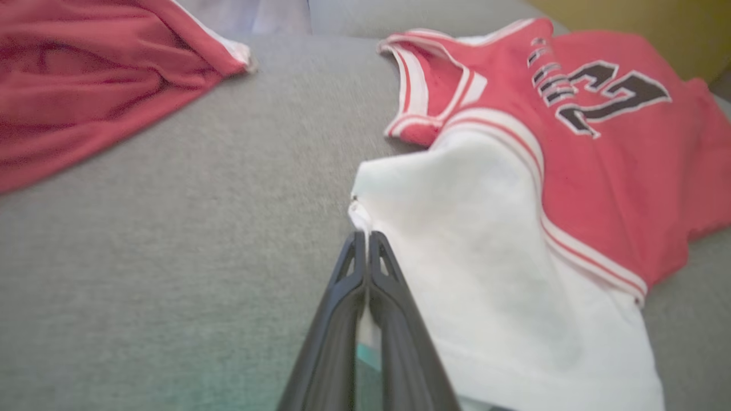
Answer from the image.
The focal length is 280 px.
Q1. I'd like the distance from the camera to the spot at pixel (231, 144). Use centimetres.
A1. 15.5 cm.

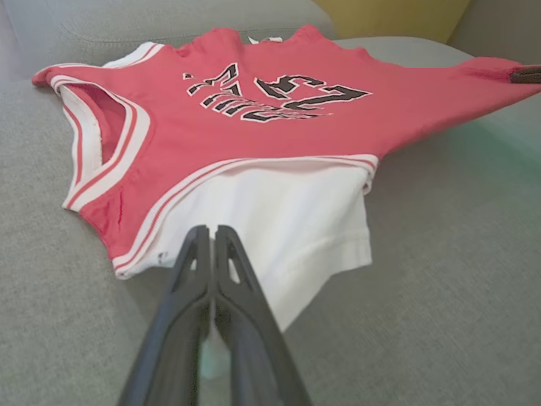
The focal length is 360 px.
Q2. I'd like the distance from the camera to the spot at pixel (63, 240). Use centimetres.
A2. 20.0 cm.

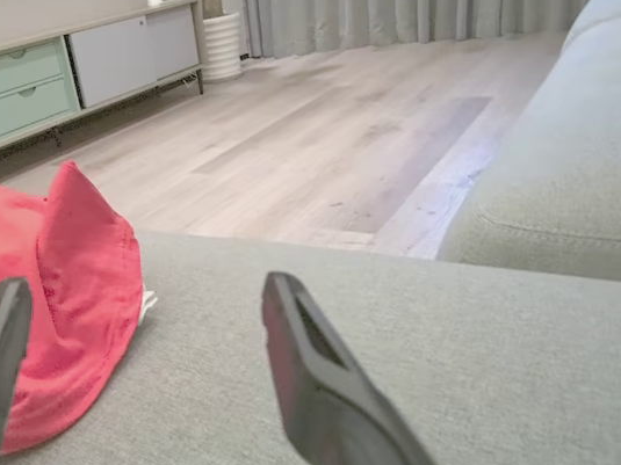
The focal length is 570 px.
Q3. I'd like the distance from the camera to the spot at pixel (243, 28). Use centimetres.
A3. 402.5 cm.

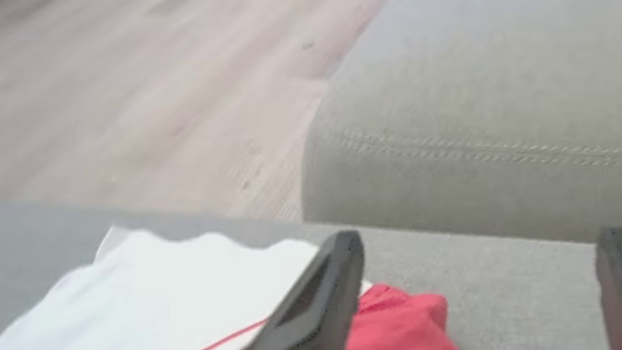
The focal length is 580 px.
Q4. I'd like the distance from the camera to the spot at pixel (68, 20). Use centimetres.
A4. 183.9 cm.

